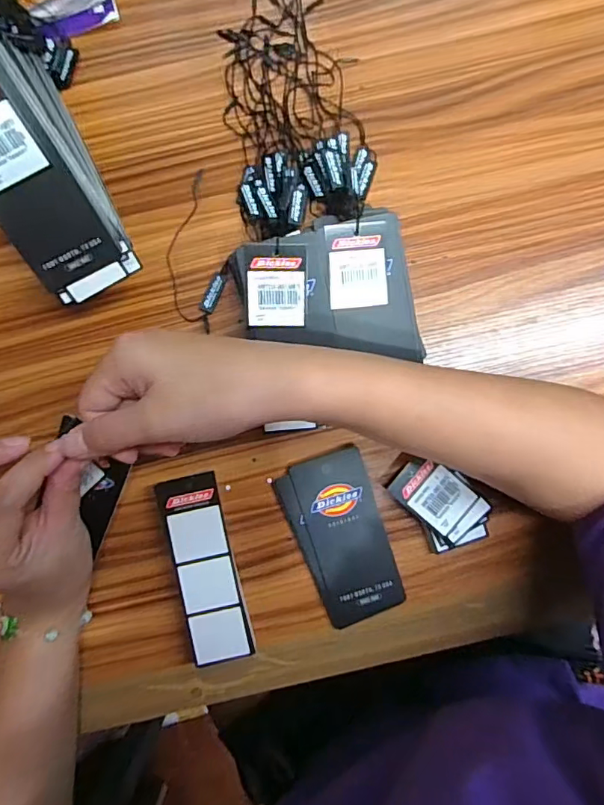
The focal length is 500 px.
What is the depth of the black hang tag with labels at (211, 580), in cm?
33.0
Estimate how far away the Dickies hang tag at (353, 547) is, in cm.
33.8
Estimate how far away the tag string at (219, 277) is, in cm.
34.5
